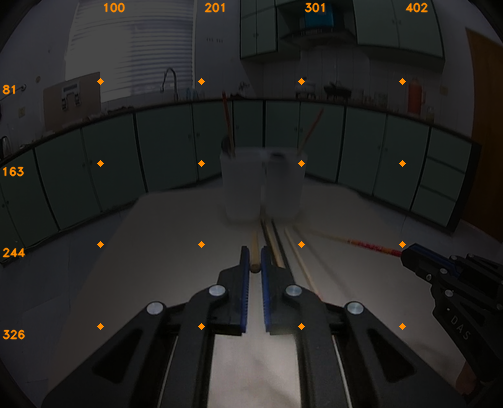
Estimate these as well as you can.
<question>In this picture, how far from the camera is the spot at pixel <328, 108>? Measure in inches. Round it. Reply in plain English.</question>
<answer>The z-distance from the camera to the spot at pixel <328, 108> is 59 inches.</answer>
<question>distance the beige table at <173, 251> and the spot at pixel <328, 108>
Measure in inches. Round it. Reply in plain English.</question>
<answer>The 3D distance between the beige table at <173, 251> and the spot at pixel <328, 108> comes to 67 inches.</answer>
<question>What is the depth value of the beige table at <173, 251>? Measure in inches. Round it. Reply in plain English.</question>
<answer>The beige table at <173, 251> lies at roughly 12 inches from the camera.</answer>
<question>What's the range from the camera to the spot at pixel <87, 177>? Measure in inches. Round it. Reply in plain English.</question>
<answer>The estimated depth of the spot at pixel <87, 177> from the camera is 43 inches.</answer>
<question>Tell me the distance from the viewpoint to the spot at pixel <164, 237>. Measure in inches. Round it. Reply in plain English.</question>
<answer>The camera sees the spot at pixel <164, 237> at a depth of 13 inches.</answer>
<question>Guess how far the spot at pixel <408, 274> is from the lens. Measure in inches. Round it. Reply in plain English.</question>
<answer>The picture puts the spot at pixel <408, 274> at a depth of 9 inches.</answer>
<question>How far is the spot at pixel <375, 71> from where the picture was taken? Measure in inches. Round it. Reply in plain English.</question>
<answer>Measured from the camera, the spot at pixel <375, 71> is 55 inches away.</answer>
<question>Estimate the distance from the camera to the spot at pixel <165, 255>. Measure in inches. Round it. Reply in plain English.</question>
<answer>The distance from the camera to the spot at pixel <165, 255> is 11 inches.</answer>
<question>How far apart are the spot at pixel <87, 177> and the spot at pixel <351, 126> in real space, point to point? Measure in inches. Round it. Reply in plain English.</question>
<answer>The actual distance between the spot at pixel <87, 177> and the spot at pixel <351, 126> is close to 83 inches.</answer>
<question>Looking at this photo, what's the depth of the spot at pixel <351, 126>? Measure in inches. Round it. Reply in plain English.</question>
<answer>The spot at pixel <351, 126> has a depth from the camera of 55 inches.</answer>
